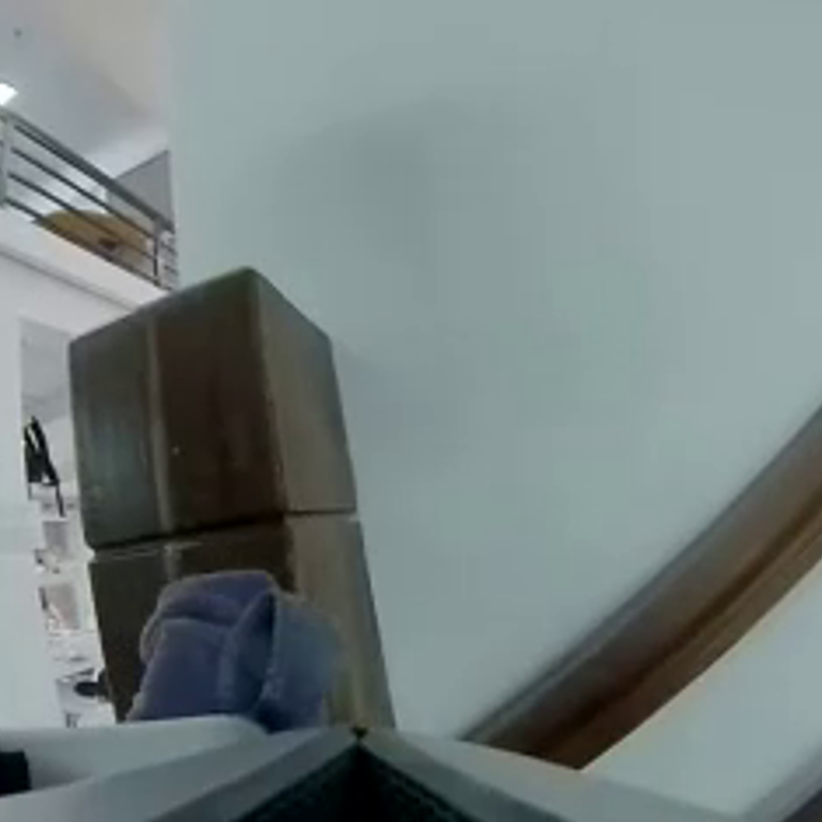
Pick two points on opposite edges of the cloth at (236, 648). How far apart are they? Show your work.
Physical span ~ 6.8 cm
Endpoints: (142, 639), (340, 659)
Span in pixels = sqrt((340 - 142)**2 + (659 - 639)**2) = 199 px
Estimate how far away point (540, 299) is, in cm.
38.1
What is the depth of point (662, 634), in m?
0.282
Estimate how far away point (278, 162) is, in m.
0.458
